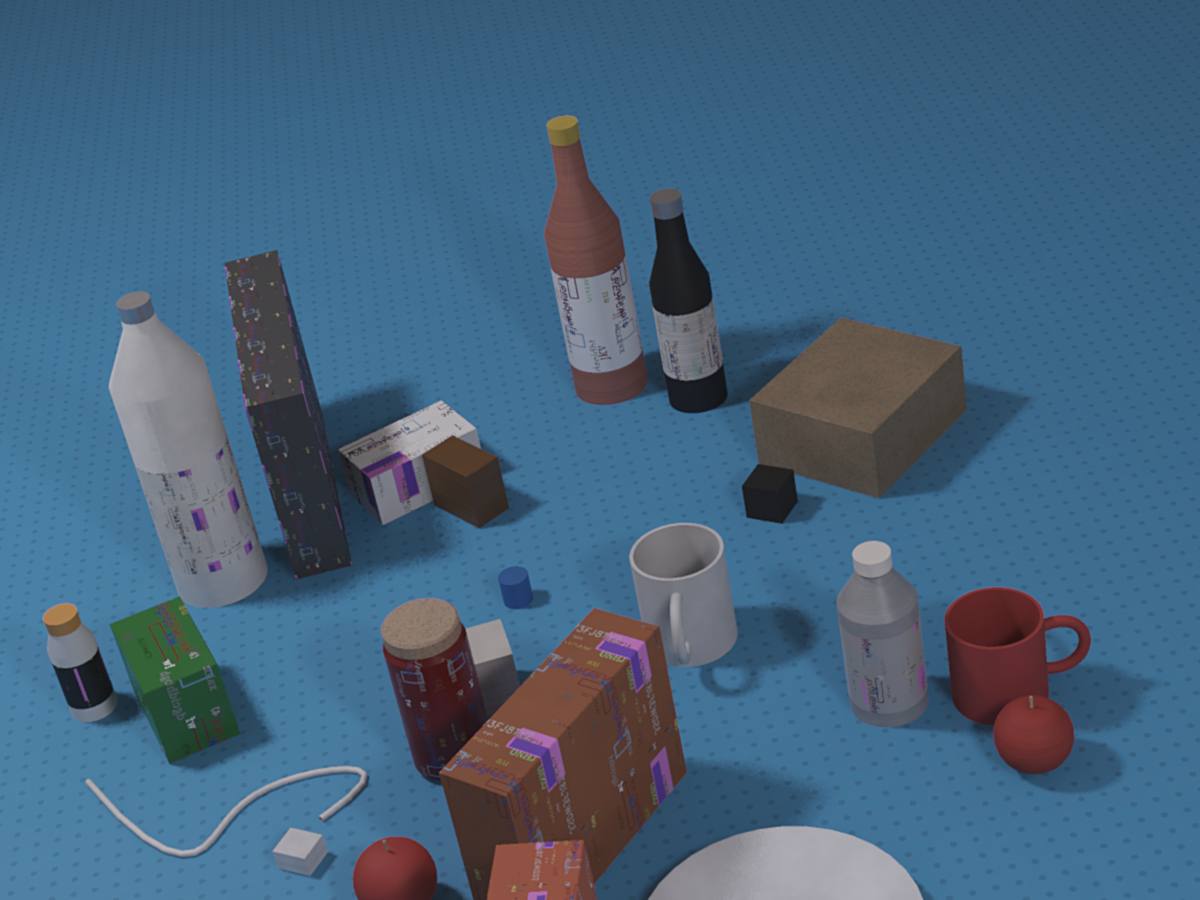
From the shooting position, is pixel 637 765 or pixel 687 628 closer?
pixel 637 765

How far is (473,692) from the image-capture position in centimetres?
183.1

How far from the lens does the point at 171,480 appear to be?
2.040m

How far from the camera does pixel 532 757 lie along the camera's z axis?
5.378 ft

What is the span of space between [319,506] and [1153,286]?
0.886m

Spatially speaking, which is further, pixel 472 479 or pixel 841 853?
pixel 472 479

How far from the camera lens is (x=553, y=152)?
2176 mm

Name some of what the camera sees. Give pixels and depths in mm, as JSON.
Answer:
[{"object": "bottle", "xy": [78, 665], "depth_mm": 1974}]

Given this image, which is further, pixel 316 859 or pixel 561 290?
pixel 561 290

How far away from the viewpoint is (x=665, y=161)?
273.1cm

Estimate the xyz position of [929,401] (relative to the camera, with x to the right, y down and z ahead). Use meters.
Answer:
(0.310, -0.046, 2.123)

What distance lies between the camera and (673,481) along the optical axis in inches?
85.42

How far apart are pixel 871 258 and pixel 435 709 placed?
879mm

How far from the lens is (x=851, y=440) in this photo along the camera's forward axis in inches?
81.59

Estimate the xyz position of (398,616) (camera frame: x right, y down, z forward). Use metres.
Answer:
(-0.162, 0.134, 1.818)

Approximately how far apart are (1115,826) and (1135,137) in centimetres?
111.9

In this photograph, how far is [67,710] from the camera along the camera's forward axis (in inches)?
79.81

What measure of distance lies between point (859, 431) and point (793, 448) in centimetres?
8.8
